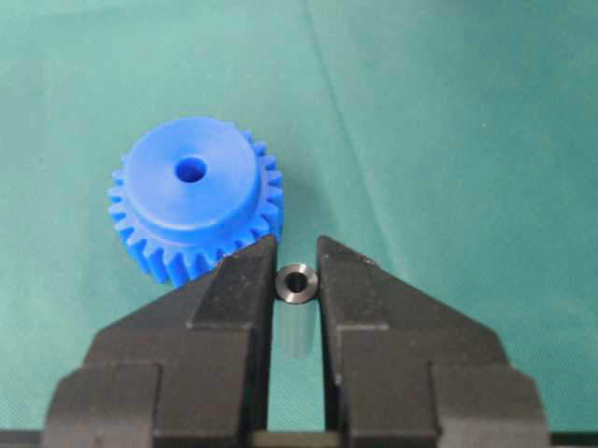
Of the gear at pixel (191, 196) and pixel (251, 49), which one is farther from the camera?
I'd go with pixel (251, 49).
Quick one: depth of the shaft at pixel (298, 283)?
Estimated at 5.8 inches.
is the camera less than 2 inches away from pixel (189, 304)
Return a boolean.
False
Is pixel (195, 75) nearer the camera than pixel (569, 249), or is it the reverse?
Pixel (569, 249), by the look of it.
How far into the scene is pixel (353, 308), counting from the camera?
4.1 inches.
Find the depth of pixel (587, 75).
About 13.7 inches.
